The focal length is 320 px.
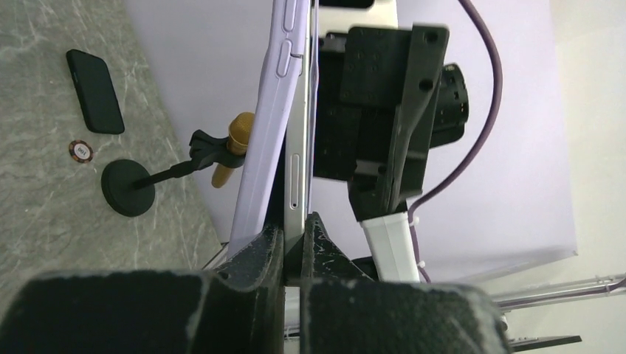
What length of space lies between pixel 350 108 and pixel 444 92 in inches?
3.99

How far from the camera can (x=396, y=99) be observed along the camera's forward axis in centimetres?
20.2

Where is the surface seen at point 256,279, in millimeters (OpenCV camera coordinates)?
(-13, 23, 73)

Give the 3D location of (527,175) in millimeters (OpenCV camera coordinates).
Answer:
(517, -8, 759)

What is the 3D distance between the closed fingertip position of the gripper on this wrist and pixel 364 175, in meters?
0.093

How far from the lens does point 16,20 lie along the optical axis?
487mm

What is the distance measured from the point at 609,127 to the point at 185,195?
1009mm

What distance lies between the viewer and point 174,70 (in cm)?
78.6

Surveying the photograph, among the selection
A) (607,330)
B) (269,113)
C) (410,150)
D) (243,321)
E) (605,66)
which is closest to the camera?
(243,321)

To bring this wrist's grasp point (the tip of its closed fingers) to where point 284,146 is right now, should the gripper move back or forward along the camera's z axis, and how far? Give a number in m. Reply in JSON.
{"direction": "back", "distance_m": 0.034}

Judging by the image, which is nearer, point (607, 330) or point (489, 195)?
point (489, 195)

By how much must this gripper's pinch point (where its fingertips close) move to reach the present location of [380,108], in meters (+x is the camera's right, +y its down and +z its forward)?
(0.050, -0.063, 0.057)

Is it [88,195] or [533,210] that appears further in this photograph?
[533,210]

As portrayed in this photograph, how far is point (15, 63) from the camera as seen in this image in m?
0.466

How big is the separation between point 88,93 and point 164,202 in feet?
0.823

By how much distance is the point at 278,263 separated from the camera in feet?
0.285

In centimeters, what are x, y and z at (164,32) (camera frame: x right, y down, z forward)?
(-35.9, -35.7, 76.7)

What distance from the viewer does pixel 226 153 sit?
51.3 centimetres

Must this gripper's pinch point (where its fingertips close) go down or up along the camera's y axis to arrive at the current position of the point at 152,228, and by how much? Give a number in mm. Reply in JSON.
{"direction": "down", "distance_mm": 81}

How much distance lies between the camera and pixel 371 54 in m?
0.202

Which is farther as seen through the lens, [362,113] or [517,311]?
[517,311]

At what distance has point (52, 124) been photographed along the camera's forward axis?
0.492 meters

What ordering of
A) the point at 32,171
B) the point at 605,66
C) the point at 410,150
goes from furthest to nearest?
1. the point at 605,66
2. the point at 32,171
3. the point at 410,150

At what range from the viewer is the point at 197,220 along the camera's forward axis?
0.773 metres

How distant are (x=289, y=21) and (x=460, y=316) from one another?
10.0 cm

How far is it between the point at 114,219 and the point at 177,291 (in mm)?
620

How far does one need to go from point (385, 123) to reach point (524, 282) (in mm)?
881
